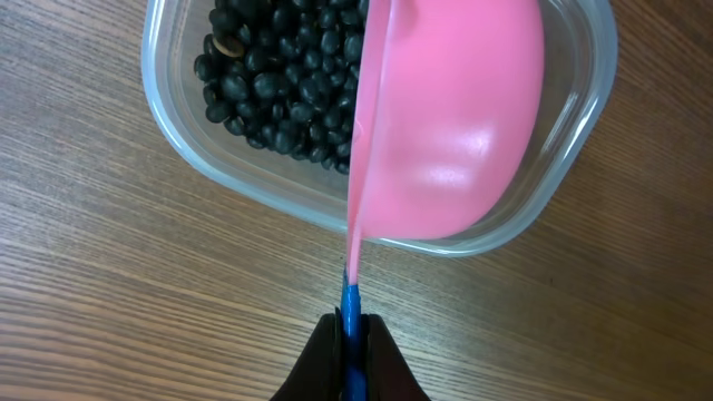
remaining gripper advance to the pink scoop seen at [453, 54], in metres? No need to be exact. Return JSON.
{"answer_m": 0.02}

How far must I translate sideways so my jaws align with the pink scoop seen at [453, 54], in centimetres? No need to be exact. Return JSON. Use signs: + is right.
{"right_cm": 2}

